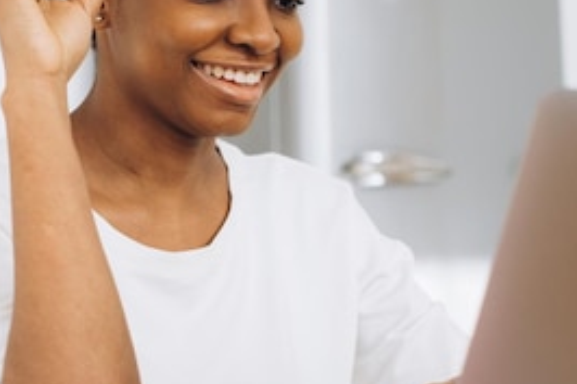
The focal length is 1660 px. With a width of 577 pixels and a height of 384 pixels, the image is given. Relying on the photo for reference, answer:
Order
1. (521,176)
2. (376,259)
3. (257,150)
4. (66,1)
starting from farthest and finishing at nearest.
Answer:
(257,150) > (376,259) > (66,1) > (521,176)

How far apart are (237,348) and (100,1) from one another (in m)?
0.35

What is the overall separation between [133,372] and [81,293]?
75mm

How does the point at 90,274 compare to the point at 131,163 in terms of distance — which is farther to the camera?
the point at 131,163

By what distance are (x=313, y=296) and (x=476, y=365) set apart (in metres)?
0.81

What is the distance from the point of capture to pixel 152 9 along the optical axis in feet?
5.19

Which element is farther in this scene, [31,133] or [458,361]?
[458,361]

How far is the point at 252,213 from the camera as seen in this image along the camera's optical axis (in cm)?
171

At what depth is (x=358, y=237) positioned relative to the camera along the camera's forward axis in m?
1.78

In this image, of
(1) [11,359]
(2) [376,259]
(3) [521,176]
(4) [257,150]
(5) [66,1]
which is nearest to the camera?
(3) [521,176]

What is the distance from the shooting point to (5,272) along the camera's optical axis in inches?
57.2

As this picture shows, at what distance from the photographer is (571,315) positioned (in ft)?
3.04

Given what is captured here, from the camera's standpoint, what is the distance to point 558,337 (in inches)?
36.4

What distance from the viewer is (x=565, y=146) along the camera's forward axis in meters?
0.88

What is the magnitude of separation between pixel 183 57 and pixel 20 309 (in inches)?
15.5

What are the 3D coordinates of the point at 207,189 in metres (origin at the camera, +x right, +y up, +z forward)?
(-0.08, 0.00, 1.71)

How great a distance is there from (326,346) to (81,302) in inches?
18.1

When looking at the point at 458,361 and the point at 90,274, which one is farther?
the point at 458,361

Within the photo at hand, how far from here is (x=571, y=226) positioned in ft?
2.95

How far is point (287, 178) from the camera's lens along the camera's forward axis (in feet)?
5.83

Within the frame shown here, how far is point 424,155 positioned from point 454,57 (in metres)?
0.22

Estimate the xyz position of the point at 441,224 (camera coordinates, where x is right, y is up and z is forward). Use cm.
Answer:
(30, -6, 330)

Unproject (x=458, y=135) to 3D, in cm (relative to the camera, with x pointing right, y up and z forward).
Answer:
(34, 11, 333)
